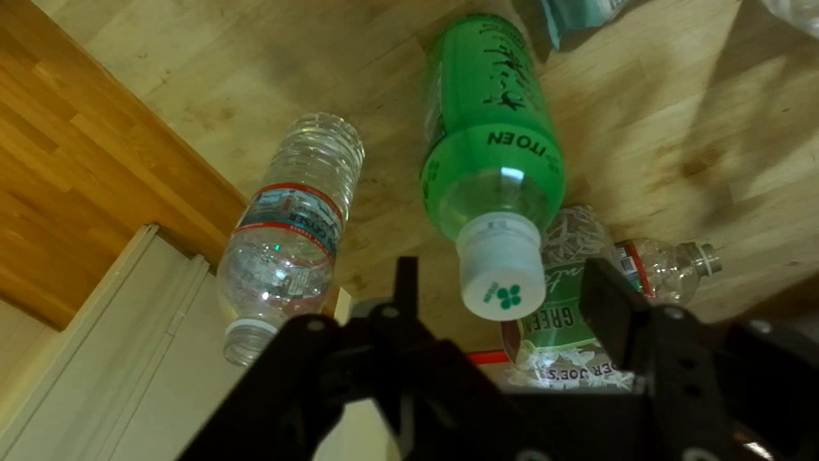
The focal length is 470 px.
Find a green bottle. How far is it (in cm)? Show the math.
Pixel: (496, 147)
Edge pixels: (421, 186), (557, 144)
Apparent size = sqrt((557 - 421)**2 + (186 - 144)**2) = 142 px
True size ~ 6.0 cm
Depth = focal length * true size / apparent size = 470 * 6.0 / 142 = 19.9 cm
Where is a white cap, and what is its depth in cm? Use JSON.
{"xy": [503, 276], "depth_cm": 15.8}
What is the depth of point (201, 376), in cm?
167.7
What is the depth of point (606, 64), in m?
0.32
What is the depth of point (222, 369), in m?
1.76
